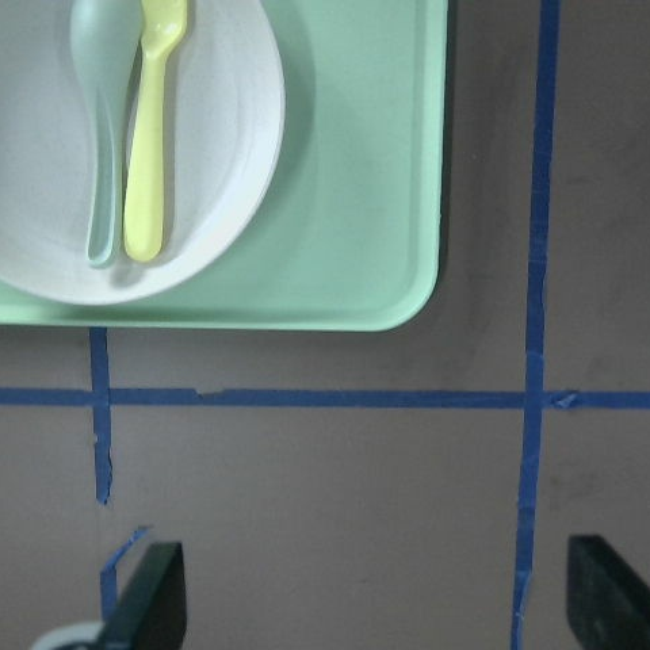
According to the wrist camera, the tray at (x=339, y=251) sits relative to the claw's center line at 8.0 centimeters up.
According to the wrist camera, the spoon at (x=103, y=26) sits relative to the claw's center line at 19.1 centimeters up.
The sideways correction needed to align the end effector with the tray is 0.6 centimeters to the left.
